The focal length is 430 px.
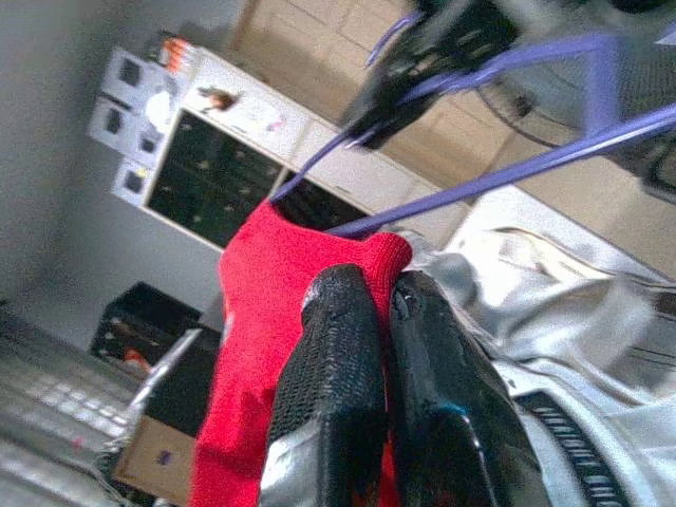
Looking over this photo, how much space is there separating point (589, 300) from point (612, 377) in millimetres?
51

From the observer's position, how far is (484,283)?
15.36 inches

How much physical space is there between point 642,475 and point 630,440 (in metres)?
0.017

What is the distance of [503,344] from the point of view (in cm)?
29.2

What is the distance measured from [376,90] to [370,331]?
0.219 meters

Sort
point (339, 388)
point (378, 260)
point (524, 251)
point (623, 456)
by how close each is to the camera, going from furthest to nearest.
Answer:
point (524, 251), point (623, 456), point (378, 260), point (339, 388)

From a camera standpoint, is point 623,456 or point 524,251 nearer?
point 623,456

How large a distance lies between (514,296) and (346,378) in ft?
1.033

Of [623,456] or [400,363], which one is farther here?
[623,456]

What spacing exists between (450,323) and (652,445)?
178 mm

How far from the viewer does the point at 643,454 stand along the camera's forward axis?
18.2cm

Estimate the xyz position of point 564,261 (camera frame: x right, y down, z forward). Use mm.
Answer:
(216, 8, 412)

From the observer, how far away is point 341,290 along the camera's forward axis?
76mm

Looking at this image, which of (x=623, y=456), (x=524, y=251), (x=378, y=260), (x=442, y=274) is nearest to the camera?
(x=378, y=260)

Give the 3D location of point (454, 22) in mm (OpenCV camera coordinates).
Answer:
(57, -117, 215)

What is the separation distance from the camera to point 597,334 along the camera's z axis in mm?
256

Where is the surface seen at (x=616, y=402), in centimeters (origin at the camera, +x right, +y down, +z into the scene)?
(13.7, 7.5, 21.3)

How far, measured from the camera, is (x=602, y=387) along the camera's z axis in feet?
0.744

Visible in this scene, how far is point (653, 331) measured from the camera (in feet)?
0.854

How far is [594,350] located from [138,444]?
0.988m

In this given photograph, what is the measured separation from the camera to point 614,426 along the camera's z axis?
0.632 feet

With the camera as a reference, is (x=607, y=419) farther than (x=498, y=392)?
Yes

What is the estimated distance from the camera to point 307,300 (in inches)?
3.21
